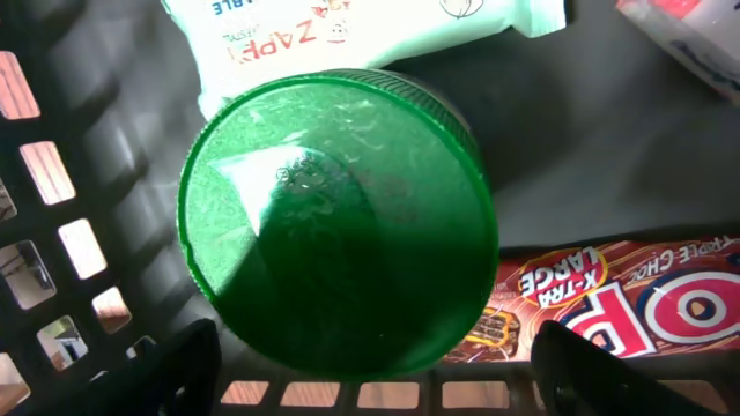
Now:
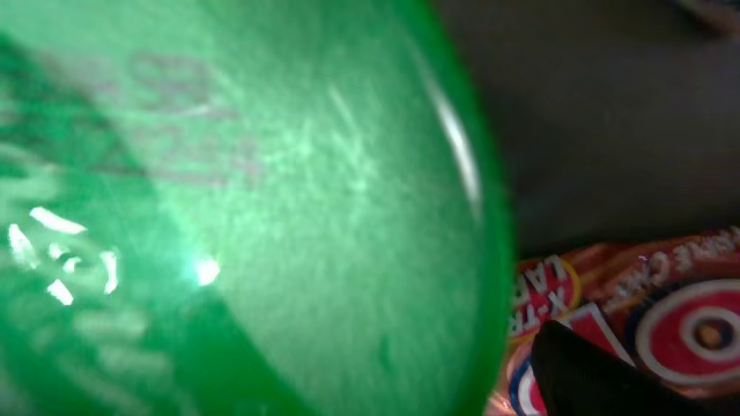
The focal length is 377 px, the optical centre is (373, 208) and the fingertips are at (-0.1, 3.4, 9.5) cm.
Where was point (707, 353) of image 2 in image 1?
[695, 321]
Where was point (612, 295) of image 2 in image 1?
[631, 277]
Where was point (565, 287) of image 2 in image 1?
[597, 269]
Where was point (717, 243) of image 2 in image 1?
[712, 246]
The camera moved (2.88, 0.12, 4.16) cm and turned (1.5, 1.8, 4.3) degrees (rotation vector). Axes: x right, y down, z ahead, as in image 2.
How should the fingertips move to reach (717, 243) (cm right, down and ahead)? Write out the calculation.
Match in image 1: (712, 246)
Lens distortion: small, but the shift is too small to rely on once the turn is undone
Depth: about 9.2 cm
Right of the camera = (x - centre x) * depth / focal length = (717 - 373) * 9.2 / 377 = 8.4 cm
Down from the camera = (y - centre y) * depth / focal length = (243 - 208) * 9.2 / 377 = 0.9 cm
From the fingertips = (right, down, depth) - fingertips = (8.4, 0.9, 9.2) - (-0.1, 3.4, 9.5) = (8.5, -2.5, -0.3) cm
If I closed now, would that point be between the fingertips? no
